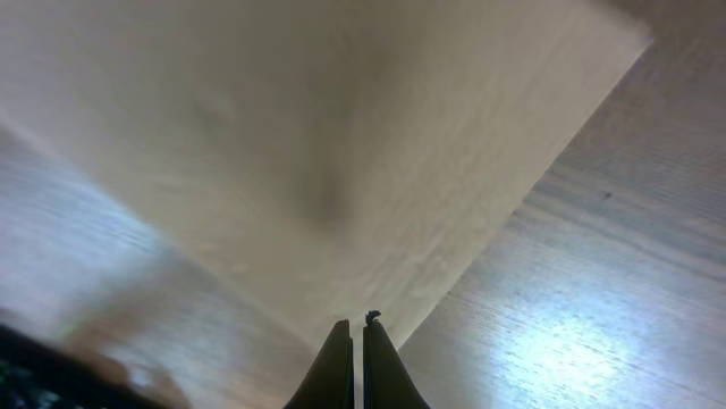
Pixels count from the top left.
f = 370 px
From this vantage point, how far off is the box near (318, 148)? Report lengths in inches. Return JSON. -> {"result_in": 9.0}
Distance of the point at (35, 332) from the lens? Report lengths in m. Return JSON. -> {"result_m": 0.381}
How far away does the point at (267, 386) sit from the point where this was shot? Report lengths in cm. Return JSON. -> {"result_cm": 32.1}
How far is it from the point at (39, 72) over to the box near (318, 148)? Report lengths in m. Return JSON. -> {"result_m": 0.219}
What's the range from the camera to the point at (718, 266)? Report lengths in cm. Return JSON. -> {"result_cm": 20.1}
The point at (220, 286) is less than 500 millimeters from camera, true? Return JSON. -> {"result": true}
